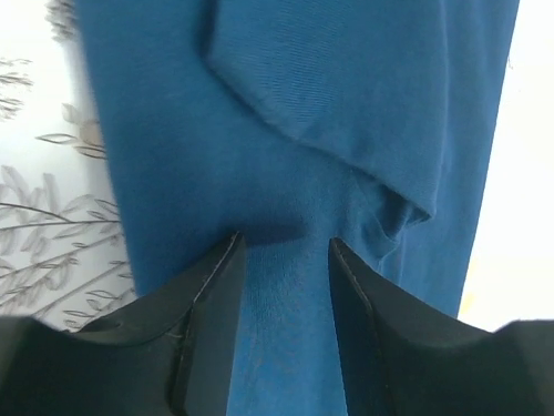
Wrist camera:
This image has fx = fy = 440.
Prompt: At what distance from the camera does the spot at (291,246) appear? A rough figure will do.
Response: Around 6 in.

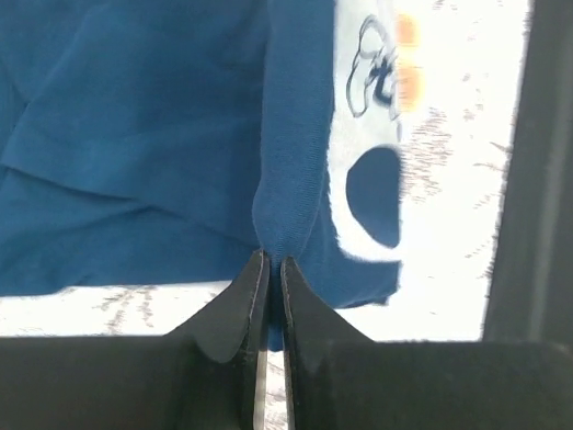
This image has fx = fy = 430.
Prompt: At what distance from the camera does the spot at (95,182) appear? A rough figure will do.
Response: Around 9 in.

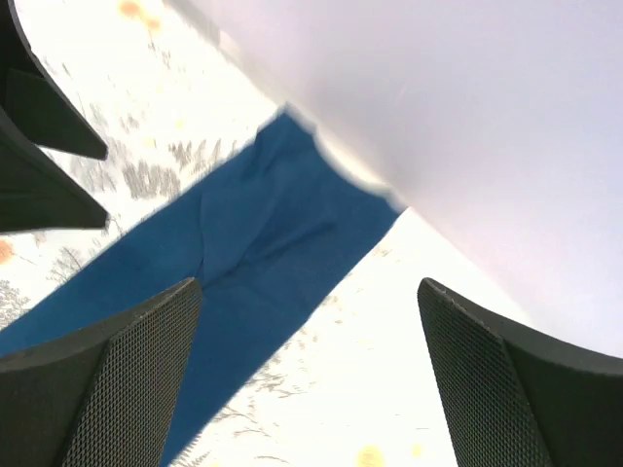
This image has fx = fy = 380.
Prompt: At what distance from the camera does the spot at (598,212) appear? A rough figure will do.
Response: Around 12 in.

